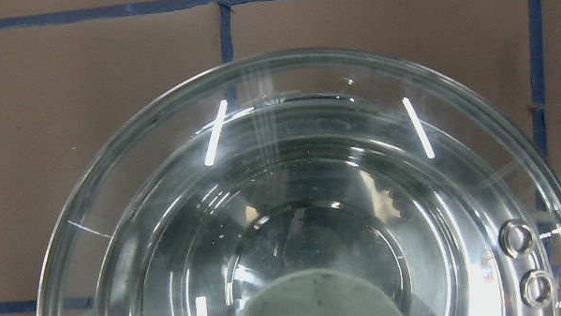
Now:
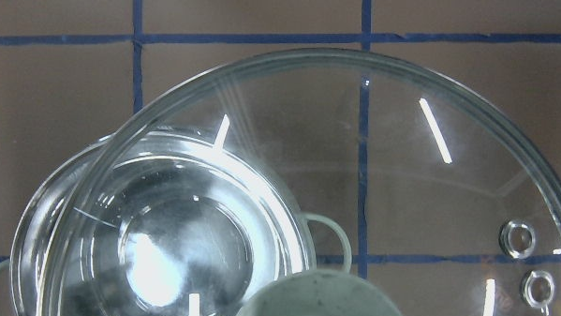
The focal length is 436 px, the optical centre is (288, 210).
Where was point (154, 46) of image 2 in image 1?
[246, 6]
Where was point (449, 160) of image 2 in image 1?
out of view
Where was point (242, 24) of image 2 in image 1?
out of view
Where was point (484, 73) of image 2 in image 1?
out of view
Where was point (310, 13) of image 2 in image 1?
out of view
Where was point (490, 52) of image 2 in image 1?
out of view
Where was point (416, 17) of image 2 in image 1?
out of view
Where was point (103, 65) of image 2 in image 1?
[182, 37]
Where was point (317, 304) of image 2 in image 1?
moved
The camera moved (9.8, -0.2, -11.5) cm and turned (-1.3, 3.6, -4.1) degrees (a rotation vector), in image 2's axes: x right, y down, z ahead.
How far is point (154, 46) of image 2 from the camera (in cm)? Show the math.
Same point in image 1: (246, 6)
Lens distortion: small
Corrected for the turn = (246, 6) rotated by (1.3, -3.6, 4.1) degrees = (233, -11)
Shift in x = 233 − 154 = 79 px
Pixels from centre = 233 − 288 = -55 px
Depth = (focal length × move right − pixels from centre × move ahead) / shift = (436 × 9.8 − (-55) × (-11.5)) / 79 = (4272.8 − 632.5) / 79 = 3640.3 / 79 = 46.1 cm
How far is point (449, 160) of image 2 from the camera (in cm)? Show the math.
Same point in image 1: out of view, so can't triangulate
Depth by eye ≈ 46.8 cm
